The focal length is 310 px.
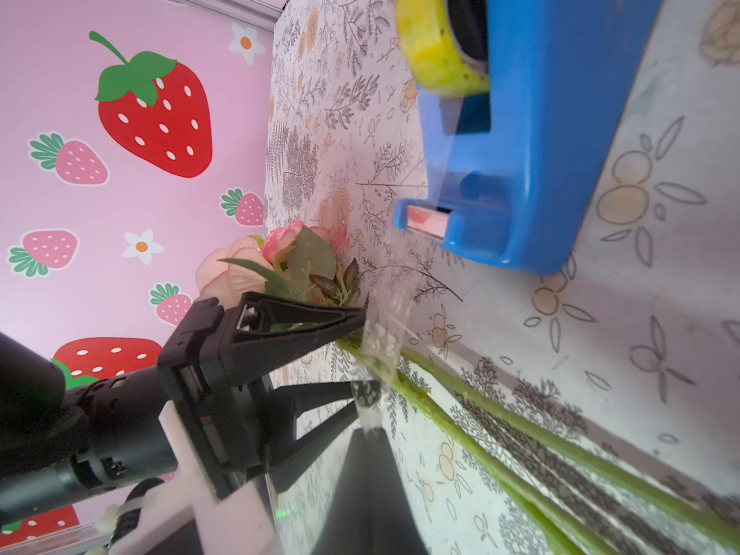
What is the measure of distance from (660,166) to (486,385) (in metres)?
0.10

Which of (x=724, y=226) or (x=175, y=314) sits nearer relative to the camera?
(x=724, y=226)

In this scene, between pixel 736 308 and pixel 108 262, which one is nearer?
pixel 736 308

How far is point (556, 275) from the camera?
0.364ft

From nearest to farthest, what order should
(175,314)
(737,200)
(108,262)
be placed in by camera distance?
(737,200) → (108,262) → (175,314)

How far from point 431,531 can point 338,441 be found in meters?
0.13

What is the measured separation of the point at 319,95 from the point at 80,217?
50.1 centimetres

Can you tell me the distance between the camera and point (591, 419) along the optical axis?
0.10 meters

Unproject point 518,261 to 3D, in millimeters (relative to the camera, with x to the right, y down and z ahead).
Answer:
(48, -5, 100)

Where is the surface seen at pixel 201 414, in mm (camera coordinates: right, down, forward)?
(-77, 58, 143)

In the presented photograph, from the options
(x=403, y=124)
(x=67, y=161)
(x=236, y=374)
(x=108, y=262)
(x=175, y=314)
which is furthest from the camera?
(x=175, y=314)

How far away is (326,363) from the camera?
1.010 ft

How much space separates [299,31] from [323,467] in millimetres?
478

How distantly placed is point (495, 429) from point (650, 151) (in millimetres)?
108

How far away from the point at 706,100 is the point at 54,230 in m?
0.77

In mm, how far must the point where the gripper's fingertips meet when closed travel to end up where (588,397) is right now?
72

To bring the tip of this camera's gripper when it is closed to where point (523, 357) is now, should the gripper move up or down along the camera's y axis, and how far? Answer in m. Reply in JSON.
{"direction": "up", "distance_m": 0.020}

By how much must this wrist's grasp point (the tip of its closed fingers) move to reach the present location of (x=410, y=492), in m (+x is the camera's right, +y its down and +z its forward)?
(0.024, 0.070, 0.091)

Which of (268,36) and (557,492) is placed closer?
(557,492)

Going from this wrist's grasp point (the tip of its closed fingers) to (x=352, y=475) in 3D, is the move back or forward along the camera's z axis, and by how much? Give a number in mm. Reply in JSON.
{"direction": "back", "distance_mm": 21}

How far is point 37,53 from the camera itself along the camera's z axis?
18.02 inches

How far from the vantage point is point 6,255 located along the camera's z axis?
50.8cm

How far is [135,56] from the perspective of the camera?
50.6 centimetres

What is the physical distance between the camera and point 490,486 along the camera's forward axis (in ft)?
0.45

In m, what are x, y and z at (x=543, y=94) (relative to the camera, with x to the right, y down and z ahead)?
(0.045, -0.044, 0.079)

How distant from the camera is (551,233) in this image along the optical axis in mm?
99

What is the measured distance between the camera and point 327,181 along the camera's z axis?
0.31 meters
